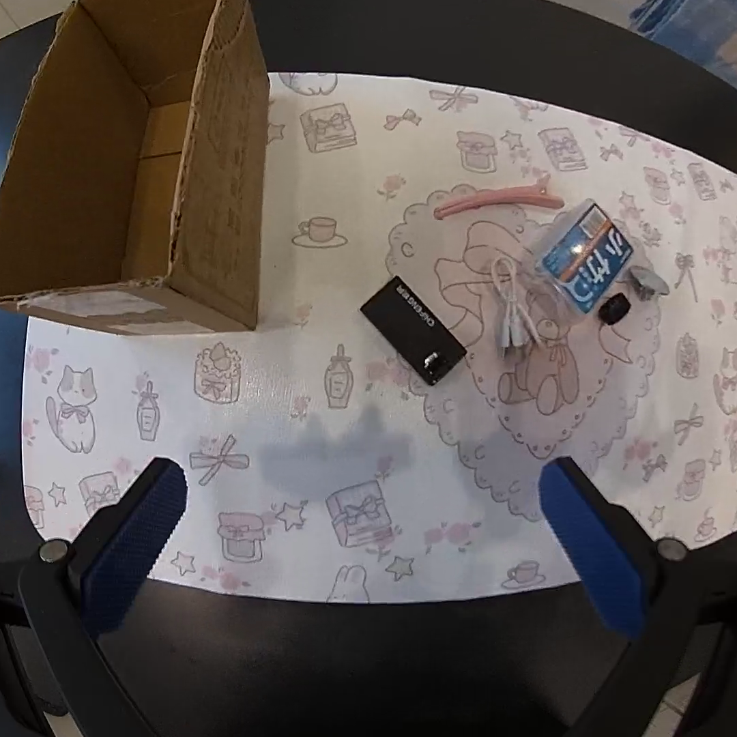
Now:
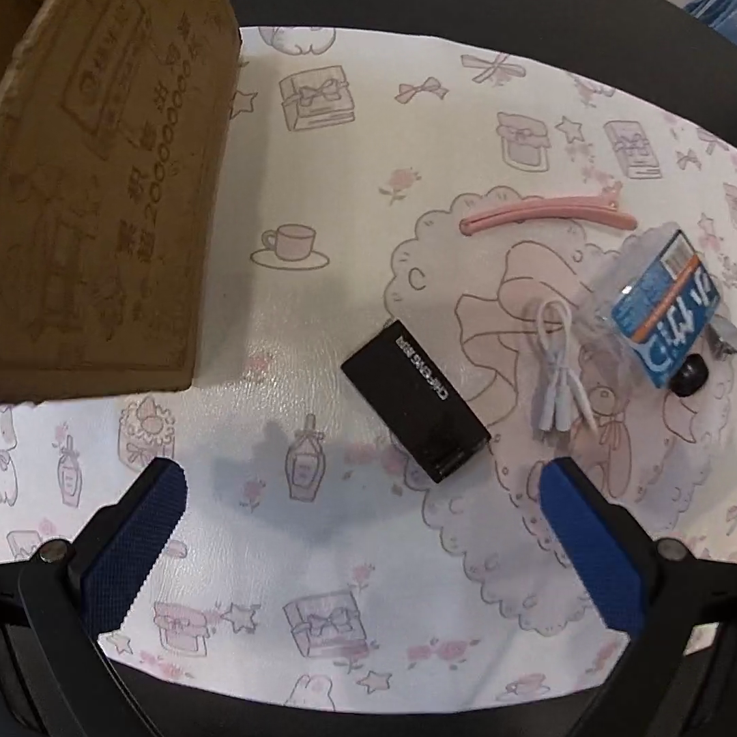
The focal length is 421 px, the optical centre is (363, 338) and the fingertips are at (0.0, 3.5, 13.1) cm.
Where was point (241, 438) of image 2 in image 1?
[291, 365]
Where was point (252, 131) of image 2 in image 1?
[285, 152]
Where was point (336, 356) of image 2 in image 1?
[356, 303]
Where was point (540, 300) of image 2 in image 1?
[493, 259]
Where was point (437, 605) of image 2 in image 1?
[443, 490]
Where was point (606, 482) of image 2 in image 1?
[560, 389]
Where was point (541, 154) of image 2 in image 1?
[490, 159]
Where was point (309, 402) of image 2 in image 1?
[339, 336]
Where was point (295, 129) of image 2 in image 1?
[316, 151]
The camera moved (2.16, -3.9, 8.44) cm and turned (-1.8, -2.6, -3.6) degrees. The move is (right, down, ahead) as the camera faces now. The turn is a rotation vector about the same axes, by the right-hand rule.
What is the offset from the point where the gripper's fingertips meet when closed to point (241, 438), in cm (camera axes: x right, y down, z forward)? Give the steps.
Match in image 1: (291, 365)
Lens distortion: small
Without the rotation = (291, 365) rotated by (1.8, 2.6, 3.6) degrees = (309, 348)
Disparity in y = 348 − 438 = -90 px
Pixels from centre = 348 − 338 = 10 px
Depth = (focal length × move down − pixels from centre × move ahead) ÷ disparity = (421 × (-3.9) − 10 × 8.44) ÷ (-90) = (-1641.9 − 84.4) ÷ (-90) = -1726.3 ÷ (-90) = 19.2 cm
Right of the camera ≈ -5.8 cm
Down from the camera ≈ 4.8 cm
Offset = (right, down, depth) − fingertips = (-5.8, 4.8, 19.2) − (0.0, 3.5, 13.1) = (-5.8, 1.3, 6.1) cm
Between the fingers? no
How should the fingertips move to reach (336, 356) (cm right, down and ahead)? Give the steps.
Match in image 1: (356, 303)
Lens distortion: small
Without the rotation = (356, 303) rotated by (1.8, 2.6, 3.6) degrees = (378, 290)
Disparity in y = 290 − 356 = -66 px
Pixels from centre = 290 − 338 = -48 px
Depth = (focal length × move down − pixels from centre × move ahead) ÷ disparity = (421 × (-3.9) − (-48) × 8.44) ÷ (-66) = (-1641.9 − (-405.12)) ÷ (-66) = -1236.78 ÷ (-66) = 18.7 cm
Right of the camera = (x − centre x) × depth ÷ focal length = (336 − 363) × 18.7 ÷ 421 = -1.2 cm
Down from the camera = (y − centre y) × depth ÷ focal length = (356 − 338) × 18.7 ÷ 421 = 0.8 cm
Offset = (right, down, depth) − fingertips = (-1.2, 0.8, 18.7) − (0.0, 3.5, 13.1) = (-1.2, -2.7, 5.6) cm
Between the fingers? no
